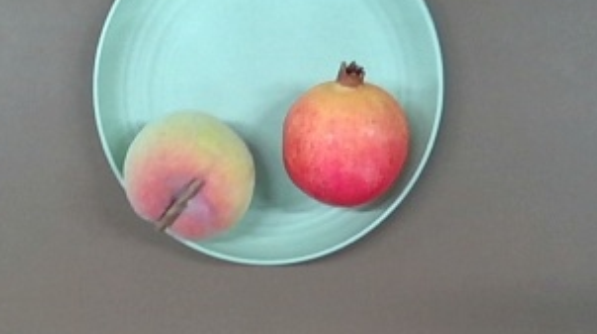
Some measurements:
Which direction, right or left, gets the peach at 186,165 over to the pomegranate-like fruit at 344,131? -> right
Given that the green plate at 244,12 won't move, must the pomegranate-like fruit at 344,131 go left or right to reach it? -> left
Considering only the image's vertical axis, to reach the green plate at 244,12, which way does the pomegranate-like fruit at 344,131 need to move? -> up
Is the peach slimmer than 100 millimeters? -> Yes
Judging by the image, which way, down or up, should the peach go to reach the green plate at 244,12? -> up
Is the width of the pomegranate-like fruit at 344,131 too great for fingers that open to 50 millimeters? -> Yes
